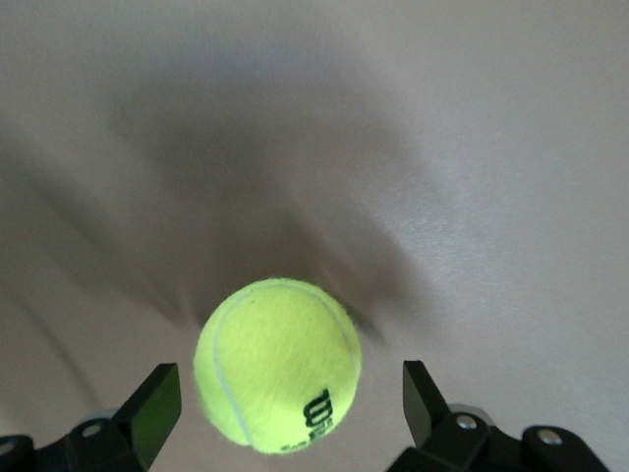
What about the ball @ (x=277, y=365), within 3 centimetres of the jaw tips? No
